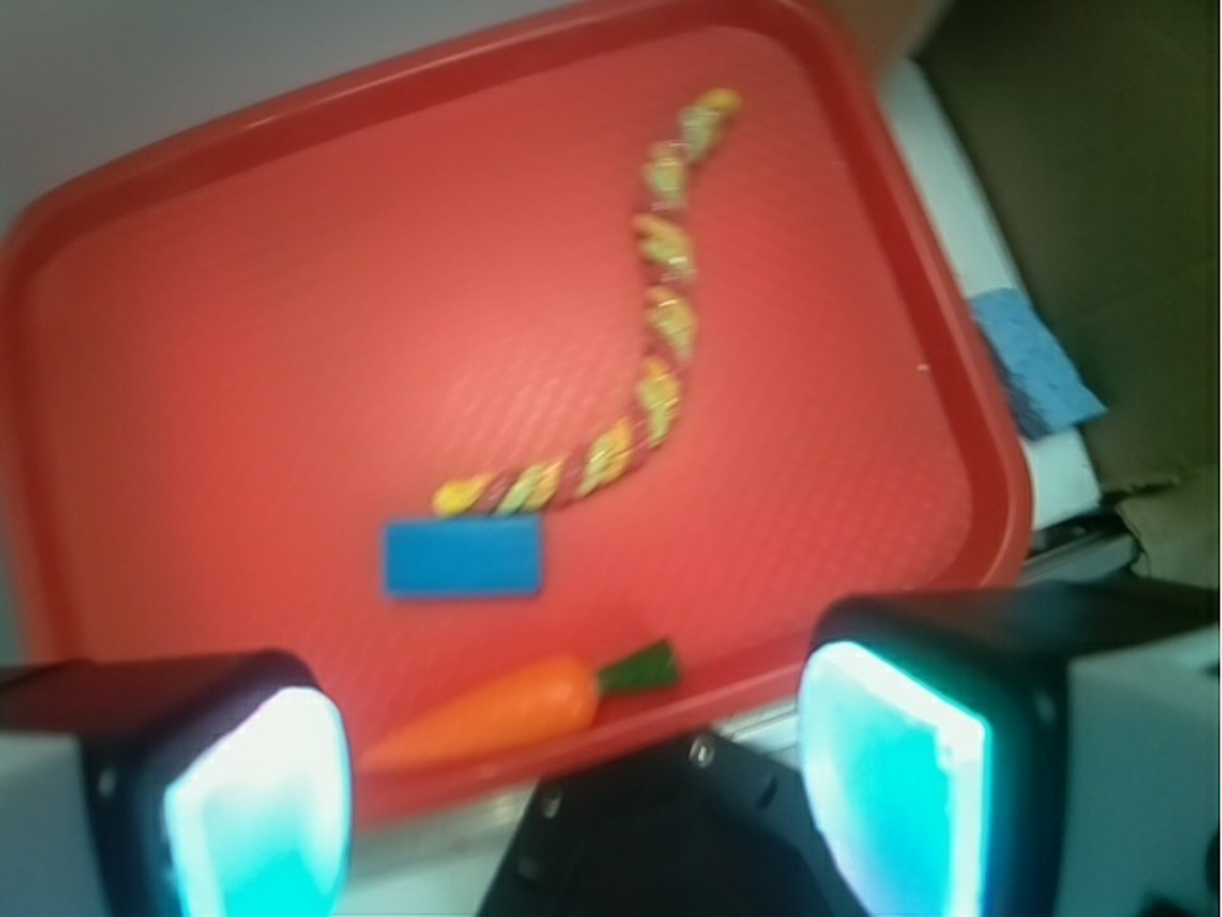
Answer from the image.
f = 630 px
If I drew a straight line from the blue block seen at x=440, y=558 to the red tray seen at x=354, y=295, how long would it be in inches? Round it. Leave out the unit. 5
Is the blue block seen at x=440, y=558 small enough across to fit a 0.6 inches opening? Answer yes or no. no
camera to the carrot distance pls
I need it in inches. Round it. Leave out the unit. 9
